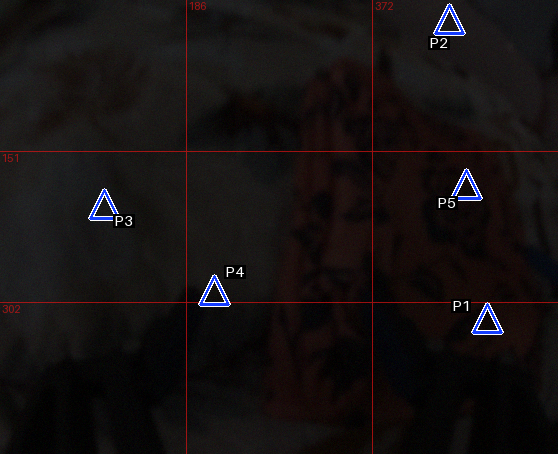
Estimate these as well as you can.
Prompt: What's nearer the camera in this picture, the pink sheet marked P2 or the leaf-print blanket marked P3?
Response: The leaf-print blanket.

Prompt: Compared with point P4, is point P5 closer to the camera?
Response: No.

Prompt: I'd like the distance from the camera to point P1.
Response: Approx. 12.7 centimetres.

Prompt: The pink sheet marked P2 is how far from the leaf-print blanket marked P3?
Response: Approx. 70.2 centimetres.

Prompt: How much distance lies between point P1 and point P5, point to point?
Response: Approx. 10.5 centimetres.

